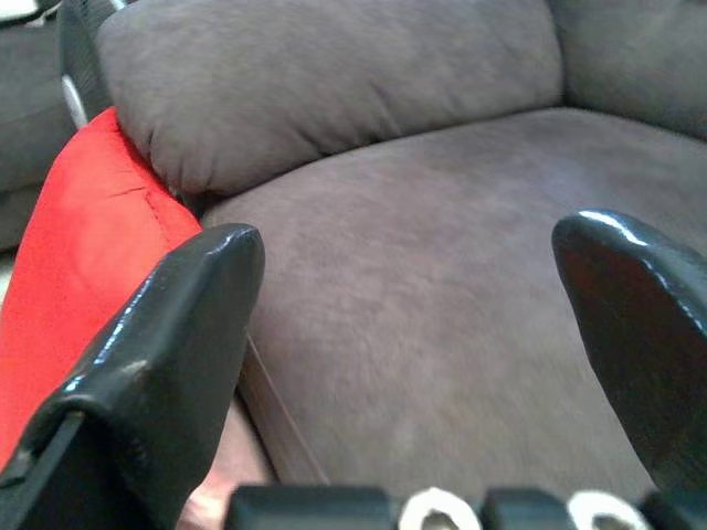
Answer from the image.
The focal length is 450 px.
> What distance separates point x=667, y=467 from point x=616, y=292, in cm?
2.8
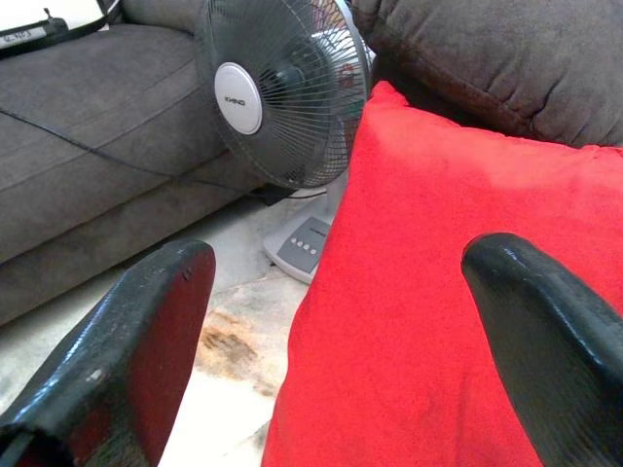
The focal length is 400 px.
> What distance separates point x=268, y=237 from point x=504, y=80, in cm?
66.0
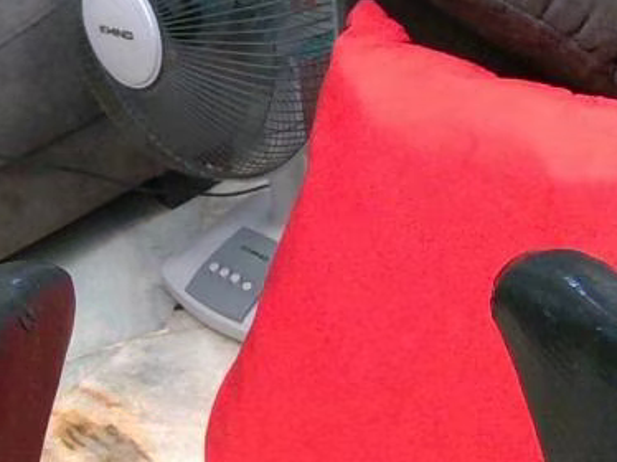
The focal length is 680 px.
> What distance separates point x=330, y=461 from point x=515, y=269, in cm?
25.1
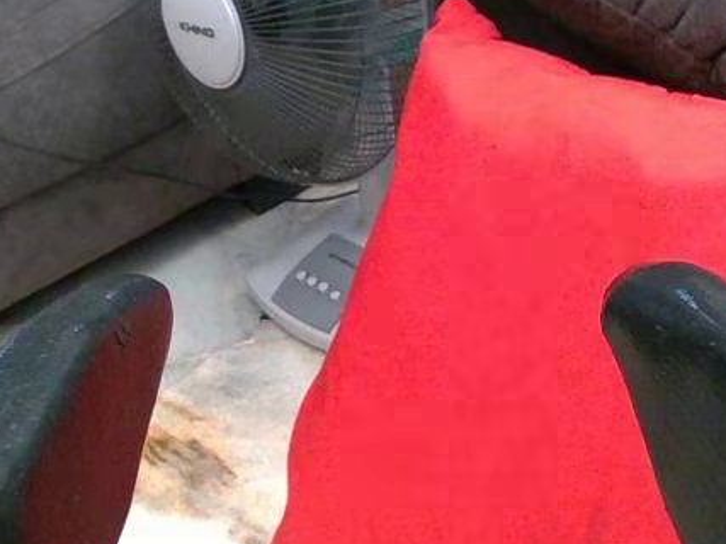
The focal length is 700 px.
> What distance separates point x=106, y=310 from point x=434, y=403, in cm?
25.5
